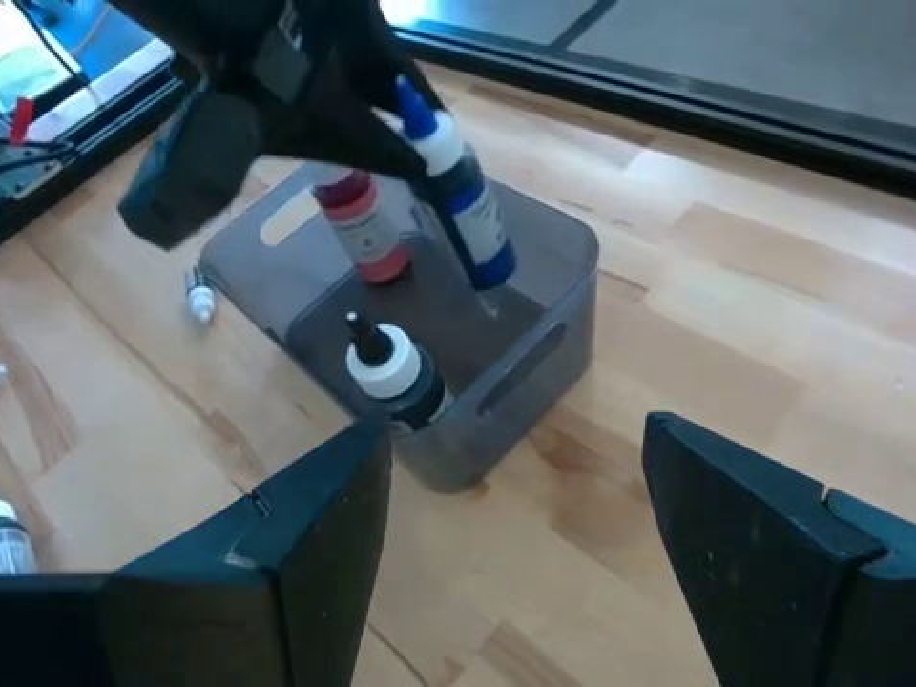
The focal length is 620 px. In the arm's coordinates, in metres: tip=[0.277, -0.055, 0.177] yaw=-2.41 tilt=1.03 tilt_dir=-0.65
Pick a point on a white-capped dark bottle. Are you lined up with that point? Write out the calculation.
White-capped dark bottle: pixel (390, 373)
Spot straight below the gripper: (635, 650)
Offset right in the picture ≈ -0.073 m
Offset up in the picture ≈ 0.086 m
Picture right, in the arm's axes = (cos(yaw), sin(yaw)) = (cos(-2.41), sin(-2.41)) = (-0.744, -0.668)
Picture up, in the arm's axes = (-sin(yaw), cos(yaw)) = (0.668, -0.744)
Move = offset right · picture right + offset up · picture up = -0.073 · (-0.744, -0.668) + 0.086 · (0.668, -0.744) = (0.112, -0.015) m
Target = tip + move = (0.277, -0.055) + (0.112, -0.015) = (0.389, -0.070) m
Length of the move = √(0.112² + (-0.015)²) = 0.113 m
Lined up (within 0.02 m)? 0.113 ≥ 0.02, so no
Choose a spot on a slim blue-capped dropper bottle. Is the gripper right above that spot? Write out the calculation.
Slim blue-capped dropper bottle: pixel (458, 182)
Spot straight below the gripper: (635, 650)
Offset right in the picture ≈ -0.042 m
Offset up in the picture ≈ 0.173 m
Picture right, in the arm's axes = (cos(yaw), sin(yaw)) = (cos(-2.41), sin(-2.41)) = (-0.744, -0.668)
Picture up, in the arm's axes = (-sin(yaw), cos(yaw)) = (0.668, -0.744)
Move = offset right · picture right + offset up · picture up = -0.042 · (-0.744, -0.668) + 0.173 · (0.668, -0.744) = (0.147, -0.101) m
Target = tip + move = (0.277, -0.055) + (0.147, -0.101) = (0.424, -0.156) m
Length of the move = √(0.147² + (-0.101)²) = 0.178 m
Lined up (within 0.02 m)? 0.178 ≥ 0.02, so no
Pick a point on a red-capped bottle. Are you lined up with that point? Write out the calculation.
Red-capped bottle: pixel (357, 226)
Spot straight below the gripper: (635, 650)
Offset right in the picture ≈ -0.122 m
Offset up in the picture ≈ 0.223 m
Picture right, in the arm's axes = (cos(yaw), sin(yaw)) = (cos(-2.41), sin(-2.41)) = (-0.744, -0.668)
Picture up, in the arm's axes = (-sin(yaw), cos(yaw)) = (0.668, -0.744)
Move = offset right · picture right + offset up · picture up = -0.122 · (-0.744, -0.668) + 0.223 · (0.668, -0.744) = (0.240, -0.084) m
Target = tip + move = (0.277, -0.055) + (0.240, -0.084) = (0.517, -0.139) m
Length of the move = √(0.240² + (-0.084)²) = 0.254 m
Lined up (within 0.02 m)? 0.254 ≥ 0.02, so no
